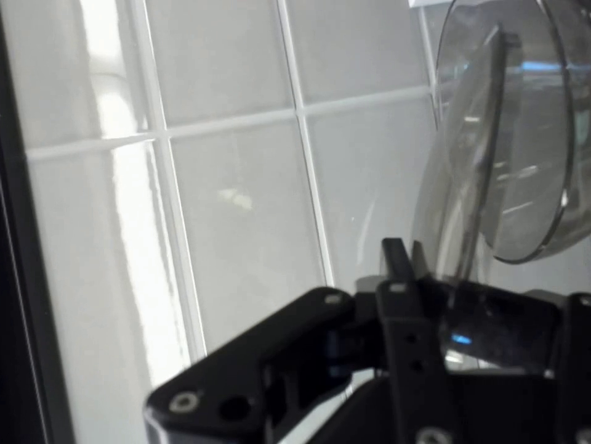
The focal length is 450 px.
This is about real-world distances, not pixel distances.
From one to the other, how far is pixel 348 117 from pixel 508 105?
170mm

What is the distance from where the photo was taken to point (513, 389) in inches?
3.29

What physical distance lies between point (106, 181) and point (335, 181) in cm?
16.7

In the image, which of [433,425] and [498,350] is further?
[498,350]

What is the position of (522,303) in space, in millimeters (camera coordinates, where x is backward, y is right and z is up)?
(-117, 60, -21)

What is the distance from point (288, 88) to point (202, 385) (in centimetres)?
27.9

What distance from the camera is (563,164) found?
16.4cm

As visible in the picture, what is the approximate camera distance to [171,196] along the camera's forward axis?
1.105ft

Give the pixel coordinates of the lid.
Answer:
(472, 163)

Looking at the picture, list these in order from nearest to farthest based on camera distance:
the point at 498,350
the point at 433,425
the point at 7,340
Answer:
1. the point at 433,425
2. the point at 498,350
3. the point at 7,340

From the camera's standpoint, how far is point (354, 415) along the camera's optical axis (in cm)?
8.4

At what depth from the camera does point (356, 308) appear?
0.407 feet

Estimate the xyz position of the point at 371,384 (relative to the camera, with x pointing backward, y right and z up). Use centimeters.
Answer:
(-9.2, 1.6, -3.3)

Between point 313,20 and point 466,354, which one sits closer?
point 466,354

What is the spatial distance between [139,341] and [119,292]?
0.04 meters

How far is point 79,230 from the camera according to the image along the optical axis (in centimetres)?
33.6

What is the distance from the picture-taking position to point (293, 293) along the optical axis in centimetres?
33.6

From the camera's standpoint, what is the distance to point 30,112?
1.103 ft
